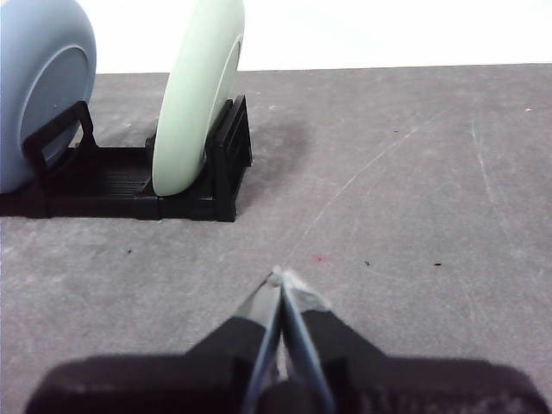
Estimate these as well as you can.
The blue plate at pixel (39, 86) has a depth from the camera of 326 millimetres.
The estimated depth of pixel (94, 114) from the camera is 602 millimetres.
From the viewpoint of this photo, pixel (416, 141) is 474 millimetres away.
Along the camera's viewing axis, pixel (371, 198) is 378 millimetres out.
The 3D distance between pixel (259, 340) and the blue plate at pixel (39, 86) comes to 338 millimetres.
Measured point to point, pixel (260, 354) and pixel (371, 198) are 309 millimetres apart.
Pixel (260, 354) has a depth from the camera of 84 millimetres.
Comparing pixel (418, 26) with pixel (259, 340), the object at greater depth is pixel (418, 26).
